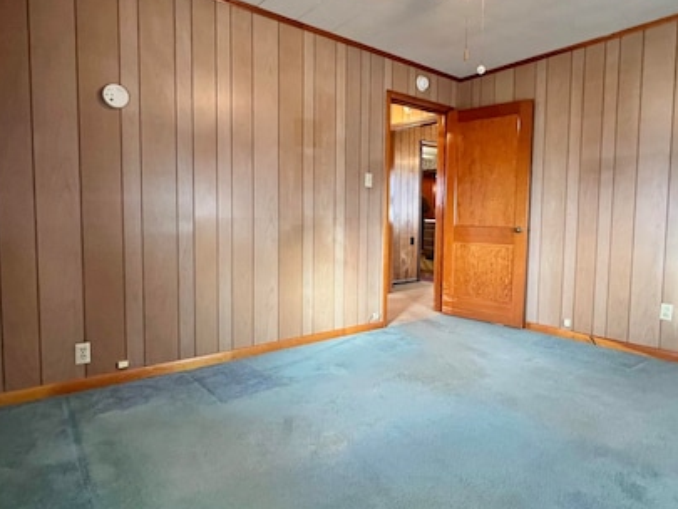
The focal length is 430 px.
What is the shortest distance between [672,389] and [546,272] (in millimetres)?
1427

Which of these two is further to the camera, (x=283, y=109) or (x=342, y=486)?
(x=283, y=109)

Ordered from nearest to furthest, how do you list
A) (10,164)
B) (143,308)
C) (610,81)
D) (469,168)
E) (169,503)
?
(169,503) → (10,164) → (143,308) → (610,81) → (469,168)

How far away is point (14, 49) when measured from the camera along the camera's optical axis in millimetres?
2296

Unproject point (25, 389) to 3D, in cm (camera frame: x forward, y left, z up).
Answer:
(244, 168, -72)

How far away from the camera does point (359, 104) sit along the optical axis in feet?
12.0

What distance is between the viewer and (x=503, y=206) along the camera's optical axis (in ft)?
13.3

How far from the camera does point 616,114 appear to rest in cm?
330

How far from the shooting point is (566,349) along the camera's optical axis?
3.34 meters

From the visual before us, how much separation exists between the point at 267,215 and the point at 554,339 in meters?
2.62

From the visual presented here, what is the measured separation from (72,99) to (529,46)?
3.38 metres

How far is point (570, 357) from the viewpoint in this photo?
314 centimetres

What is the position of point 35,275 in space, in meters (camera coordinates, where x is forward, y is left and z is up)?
(2.44, 1.64, -0.11)

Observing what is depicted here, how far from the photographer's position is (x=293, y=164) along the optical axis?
3.32 m

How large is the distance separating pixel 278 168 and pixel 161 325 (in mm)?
1362

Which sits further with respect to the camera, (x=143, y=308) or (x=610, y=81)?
(x=610, y=81)

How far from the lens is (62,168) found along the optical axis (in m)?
2.47

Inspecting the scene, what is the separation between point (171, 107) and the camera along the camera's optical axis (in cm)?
276

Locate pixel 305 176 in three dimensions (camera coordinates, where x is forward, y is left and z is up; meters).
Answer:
(3.40, 0.25, 0.62)

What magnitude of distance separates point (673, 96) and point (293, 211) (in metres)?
2.90

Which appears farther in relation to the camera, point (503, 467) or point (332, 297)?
point (332, 297)

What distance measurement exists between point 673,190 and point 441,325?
212 centimetres

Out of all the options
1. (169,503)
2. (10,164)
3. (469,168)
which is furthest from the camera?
(469,168)
